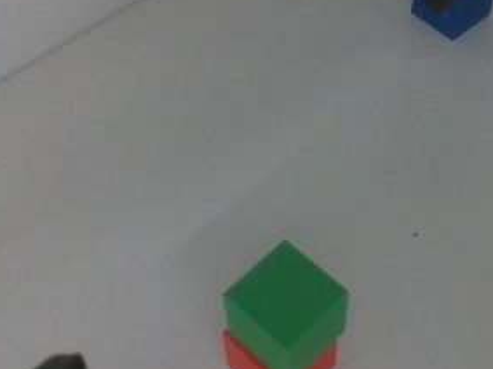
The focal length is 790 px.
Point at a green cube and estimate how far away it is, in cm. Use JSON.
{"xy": [284, 301], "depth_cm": 43.8}
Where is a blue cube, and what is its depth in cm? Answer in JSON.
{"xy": [471, 7], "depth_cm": 69.1}
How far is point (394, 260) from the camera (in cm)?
59.2
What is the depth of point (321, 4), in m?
0.78
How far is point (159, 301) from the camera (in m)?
0.57
